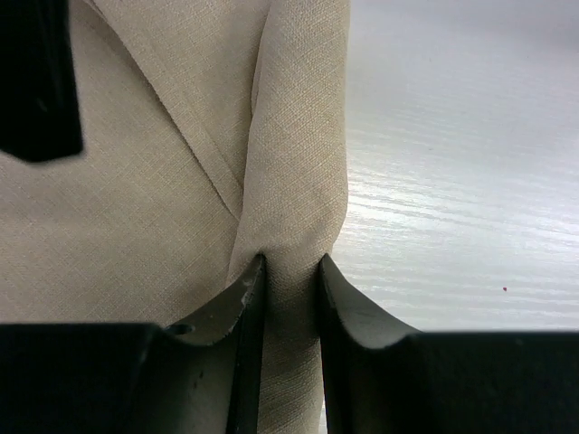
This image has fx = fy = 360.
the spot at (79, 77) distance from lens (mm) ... 162
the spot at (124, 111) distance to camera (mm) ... 160
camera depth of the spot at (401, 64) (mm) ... 178
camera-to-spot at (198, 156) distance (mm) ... 160
